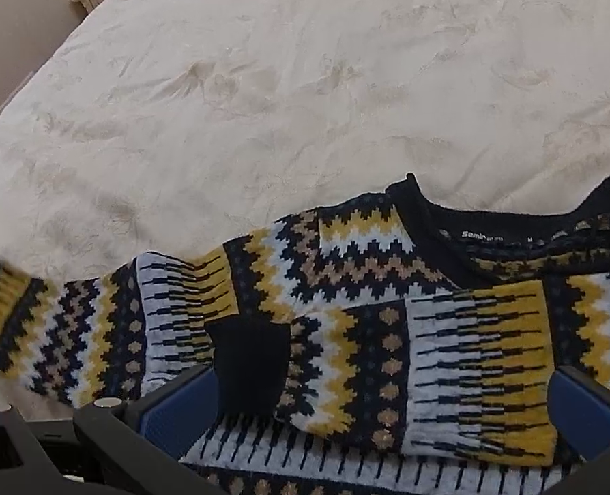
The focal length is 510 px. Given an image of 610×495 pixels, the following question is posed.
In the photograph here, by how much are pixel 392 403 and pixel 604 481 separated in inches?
9.02

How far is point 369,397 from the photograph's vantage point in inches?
11.35

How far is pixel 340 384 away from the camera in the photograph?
0.301 m

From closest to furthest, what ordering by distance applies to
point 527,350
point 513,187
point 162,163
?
1. point 527,350
2. point 513,187
3. point 162,163

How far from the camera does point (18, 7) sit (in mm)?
1357

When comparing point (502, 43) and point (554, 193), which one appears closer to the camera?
point (554, 193)

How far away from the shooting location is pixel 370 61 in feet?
1.649

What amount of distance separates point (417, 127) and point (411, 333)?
0.199m

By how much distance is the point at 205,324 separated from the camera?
1.166 ft

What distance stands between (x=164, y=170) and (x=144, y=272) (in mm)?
139

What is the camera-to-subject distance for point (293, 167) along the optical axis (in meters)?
0.444

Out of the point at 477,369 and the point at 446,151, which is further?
the point at 446,151

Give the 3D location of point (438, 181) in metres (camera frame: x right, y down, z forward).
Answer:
(0.102, -0.052, 0.383)

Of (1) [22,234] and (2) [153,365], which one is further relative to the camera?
(1) [22,234]

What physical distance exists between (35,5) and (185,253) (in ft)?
4.980

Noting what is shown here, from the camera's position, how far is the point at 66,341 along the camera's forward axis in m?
0.378

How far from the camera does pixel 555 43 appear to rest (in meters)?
0.433

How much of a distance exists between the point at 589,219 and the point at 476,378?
13.8 cm

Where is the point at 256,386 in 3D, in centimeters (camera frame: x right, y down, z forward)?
(-3.2, 8.7, 31.4)

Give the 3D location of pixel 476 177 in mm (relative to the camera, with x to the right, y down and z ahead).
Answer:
(130, -54, 372)

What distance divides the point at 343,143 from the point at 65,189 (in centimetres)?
32.5

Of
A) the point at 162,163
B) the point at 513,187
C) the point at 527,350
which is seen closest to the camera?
the point at 527,350

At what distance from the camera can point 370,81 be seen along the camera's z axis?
0.482 metres
